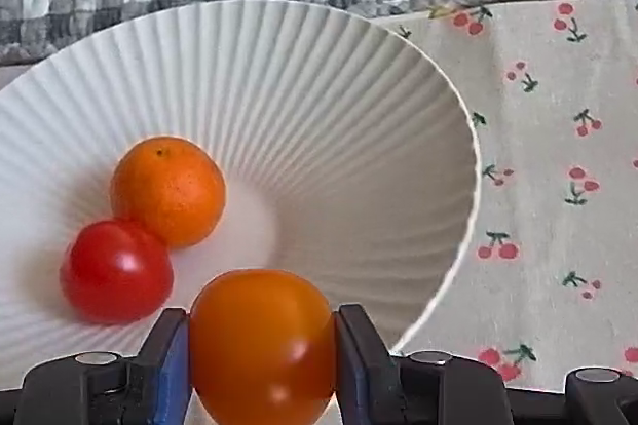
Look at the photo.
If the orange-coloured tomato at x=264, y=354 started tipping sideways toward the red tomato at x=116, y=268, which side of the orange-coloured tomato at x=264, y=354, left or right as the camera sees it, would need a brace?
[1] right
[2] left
[2]
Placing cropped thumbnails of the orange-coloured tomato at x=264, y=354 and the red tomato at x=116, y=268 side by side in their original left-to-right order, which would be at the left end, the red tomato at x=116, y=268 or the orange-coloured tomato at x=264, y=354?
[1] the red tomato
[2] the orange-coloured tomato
[1]
